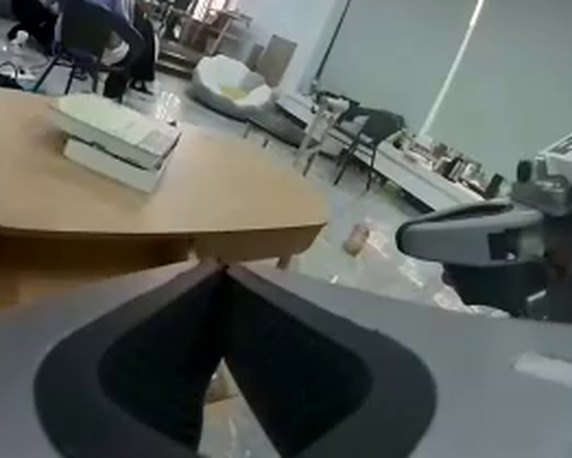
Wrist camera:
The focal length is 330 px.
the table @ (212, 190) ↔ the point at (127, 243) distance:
21.7 cm
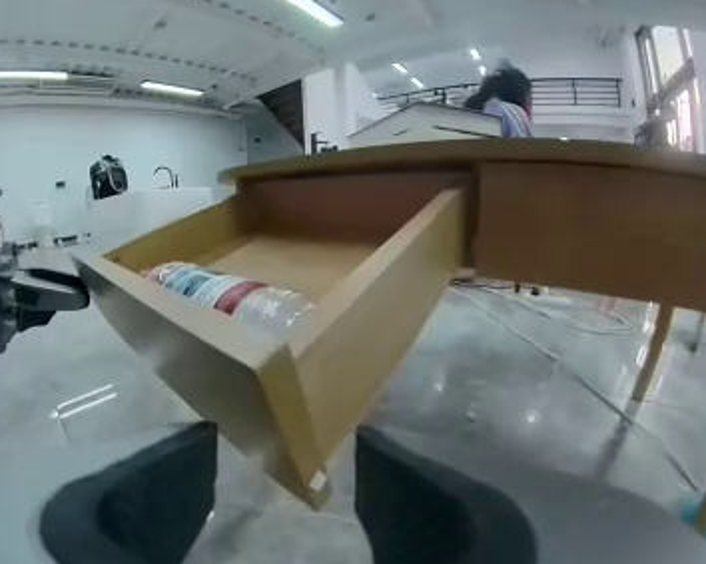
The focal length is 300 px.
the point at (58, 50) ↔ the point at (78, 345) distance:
467.9 cm
